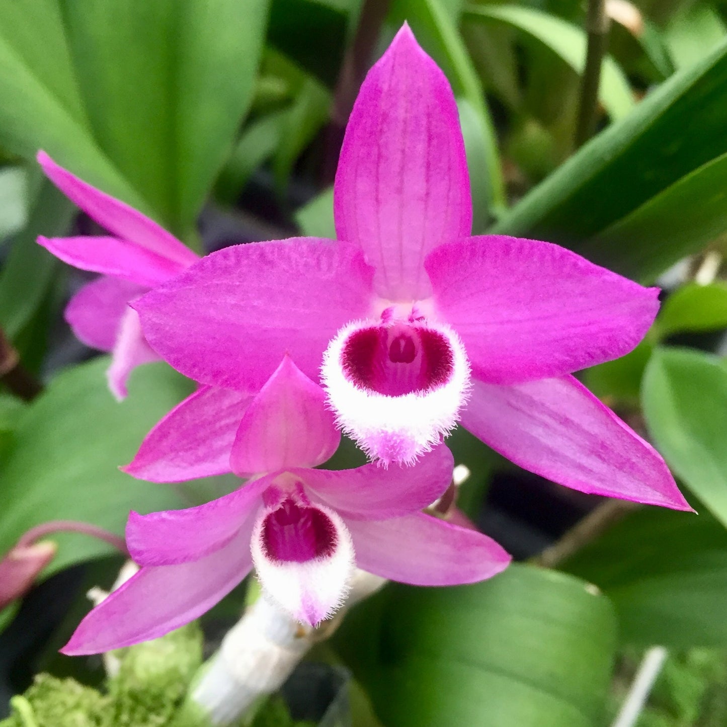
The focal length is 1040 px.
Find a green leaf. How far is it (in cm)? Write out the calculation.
Position in the image: (563, 49)
Opposite edges: (468, 6), (632, 98)
Size in the image = sqrt((632 - 468)^2 + (98 - 6)^2) = 188 px
Real size: about 3.6 cm
Depth = focal length * real size / size in the image = 1040 * 3.6 / 188 = 19.9 cm
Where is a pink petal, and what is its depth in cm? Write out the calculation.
Position in the image: (403, 170)
Opposite edges: (399, 299), (408, 26)
Size in the image = sqrt((408 - 399)^2 + (299 - 26)^2) = 273 px
Real size: about 3.0 cm
Depth = focal length * real size / size in the image = 1040 * 3.0 / 273 = 11.4 cm
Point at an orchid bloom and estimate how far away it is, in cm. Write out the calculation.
Position in the image: (416, 313)
Opposite edges: (215, 252), (686, 505)
Size in the image = sqrt((686 - 215)^2 + (505 - 252)^2) = 535 px
Real size: about 5.8 cm
Depth = focal length * real size / size in the image = 1040 * 5.8 / 535 = 11.3 cm
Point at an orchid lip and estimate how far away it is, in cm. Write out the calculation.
Position in the image: (397, 383)
Opposite edges: (395, 306), (398, 462)
Size in the image = sqrt((398 - 395)^2 + (462 - 306)^2) = 156 px
Real size: about 1.7 cm
Depth = focal length * real size / size in the image = 1040 * 1.7 / 156 = 11.3 cm
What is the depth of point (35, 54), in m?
0.159
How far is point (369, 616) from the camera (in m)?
0.166
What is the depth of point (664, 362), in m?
0.160
